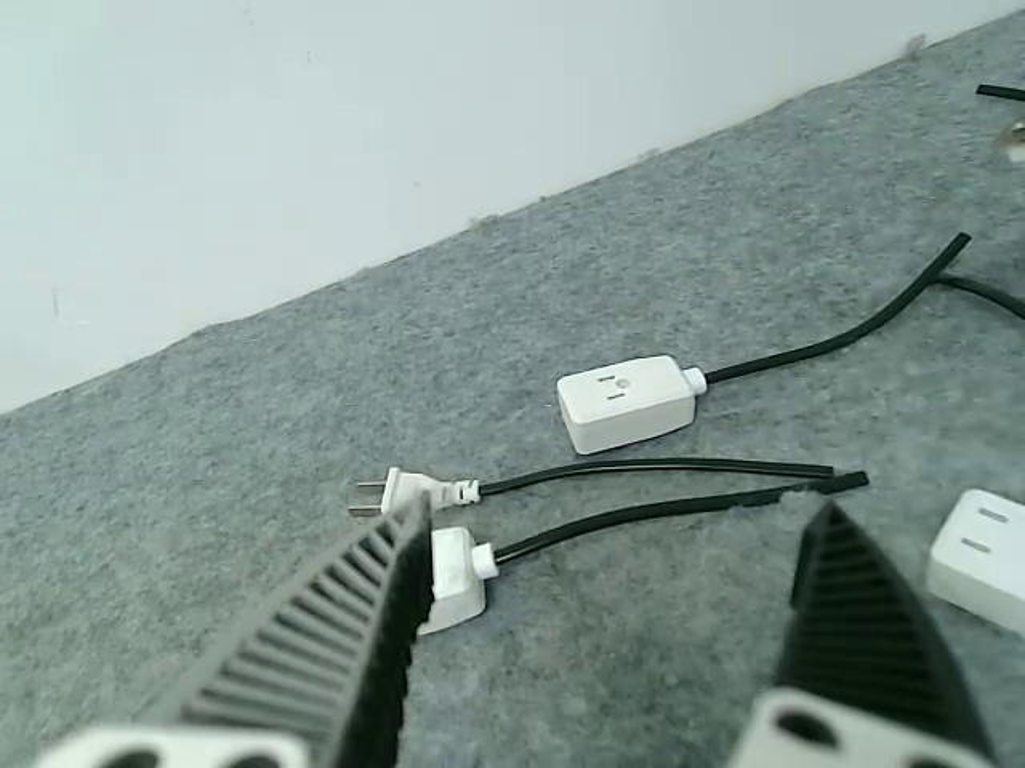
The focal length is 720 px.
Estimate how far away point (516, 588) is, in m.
0.25
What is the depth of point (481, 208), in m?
0.46
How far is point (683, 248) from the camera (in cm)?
38.0
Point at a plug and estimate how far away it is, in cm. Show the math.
Location: (977, 564)
Endpoints: (976, 490), (976, 613)
Size in the image = 613 - 490 = 123 px
Physical size ~ 3.5 cm
Distance from the camera = focal length * physical size / size in the image = 720 * 3.5 / 123 = 20.5 cm
